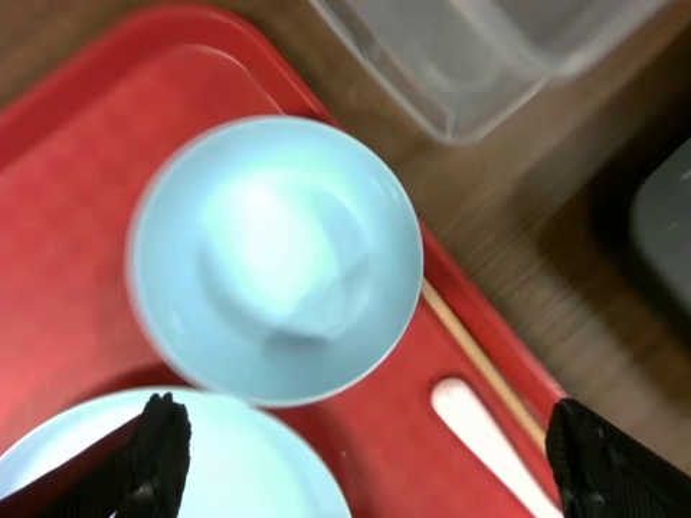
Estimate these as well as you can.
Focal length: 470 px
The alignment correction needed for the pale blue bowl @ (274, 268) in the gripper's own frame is 4.6 centimetres to the left and 3.3 centimetres down.
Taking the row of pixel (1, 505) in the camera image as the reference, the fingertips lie above it.
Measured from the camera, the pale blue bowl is 23.0 centimetres away.
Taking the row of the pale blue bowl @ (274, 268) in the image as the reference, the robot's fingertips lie below it.
